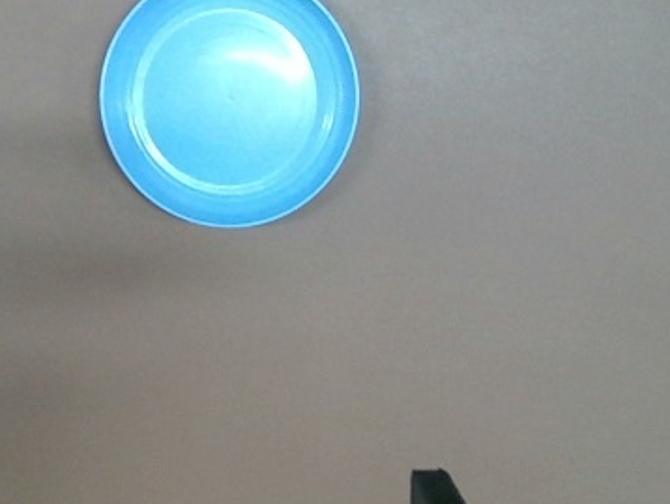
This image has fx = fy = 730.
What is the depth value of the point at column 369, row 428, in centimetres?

64.8 cm

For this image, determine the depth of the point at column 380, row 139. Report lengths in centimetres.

58.8 cm

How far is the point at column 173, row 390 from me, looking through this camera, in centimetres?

61.7 cm

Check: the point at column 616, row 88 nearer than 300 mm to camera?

no

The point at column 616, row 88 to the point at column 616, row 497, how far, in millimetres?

364 mm

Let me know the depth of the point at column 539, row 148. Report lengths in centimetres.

60.7 cm

